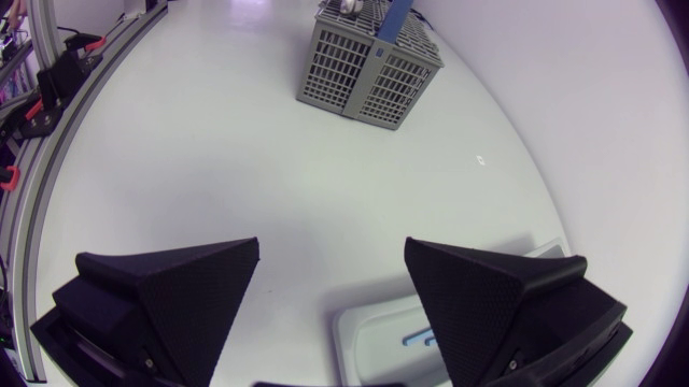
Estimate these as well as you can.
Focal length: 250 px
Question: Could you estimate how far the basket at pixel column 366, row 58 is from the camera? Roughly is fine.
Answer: Its depth is about 233 mm.

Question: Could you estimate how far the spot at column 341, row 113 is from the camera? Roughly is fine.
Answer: Its depth is about 299 mm.

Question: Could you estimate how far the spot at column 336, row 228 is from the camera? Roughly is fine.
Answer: Its depth is about 223 mm.

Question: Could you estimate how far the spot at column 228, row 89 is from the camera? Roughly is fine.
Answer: Its depth is about 280 mm.

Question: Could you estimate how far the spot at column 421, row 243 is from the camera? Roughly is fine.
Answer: Its depth is about 87 mm.

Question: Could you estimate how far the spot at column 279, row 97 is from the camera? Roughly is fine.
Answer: Its depth is about 297 mm.

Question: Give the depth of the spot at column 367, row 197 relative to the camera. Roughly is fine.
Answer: I'd say 252 mm.

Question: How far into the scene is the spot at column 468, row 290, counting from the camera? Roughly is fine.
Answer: I'd say 57 mm.

